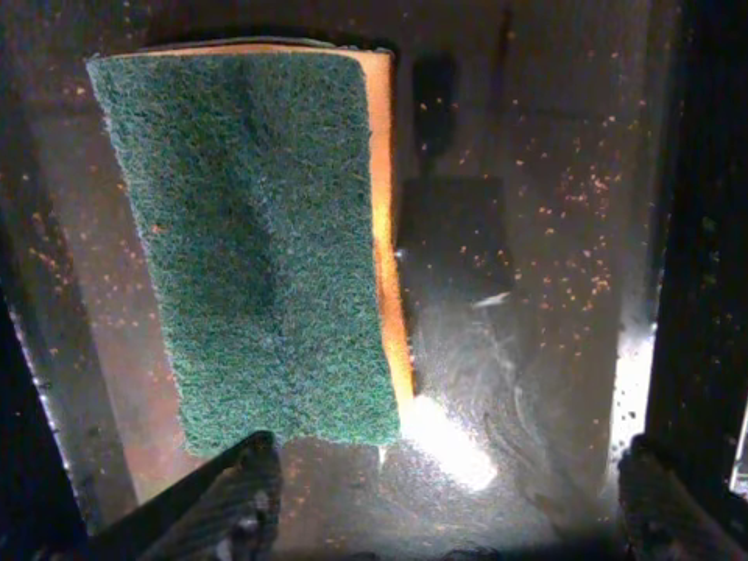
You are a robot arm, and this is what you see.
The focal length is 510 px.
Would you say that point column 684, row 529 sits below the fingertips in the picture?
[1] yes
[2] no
1
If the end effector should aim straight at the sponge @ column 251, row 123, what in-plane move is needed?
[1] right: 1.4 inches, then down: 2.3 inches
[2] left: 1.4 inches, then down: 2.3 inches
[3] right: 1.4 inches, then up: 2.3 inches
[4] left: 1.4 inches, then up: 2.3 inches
4
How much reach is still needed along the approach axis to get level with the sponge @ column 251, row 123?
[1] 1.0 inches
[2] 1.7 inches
1
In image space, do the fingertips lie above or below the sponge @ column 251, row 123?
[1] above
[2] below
2
